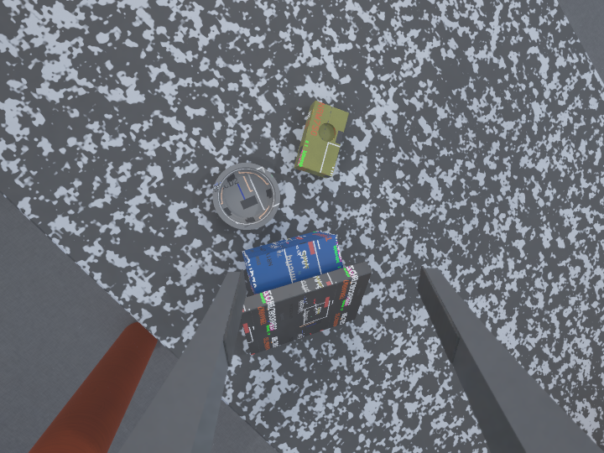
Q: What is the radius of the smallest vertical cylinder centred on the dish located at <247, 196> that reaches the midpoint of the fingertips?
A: 4.6 cm.
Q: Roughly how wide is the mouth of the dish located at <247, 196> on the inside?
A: 5.0 cm.
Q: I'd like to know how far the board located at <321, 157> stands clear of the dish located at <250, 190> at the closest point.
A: 2.3 cm.
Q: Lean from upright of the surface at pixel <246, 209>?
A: 90°.
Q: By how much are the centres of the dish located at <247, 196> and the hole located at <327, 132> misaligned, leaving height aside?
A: 9.2 cm.
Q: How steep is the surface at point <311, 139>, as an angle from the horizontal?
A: 0°.
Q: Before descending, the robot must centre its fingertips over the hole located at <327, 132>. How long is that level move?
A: 11.1 cm.
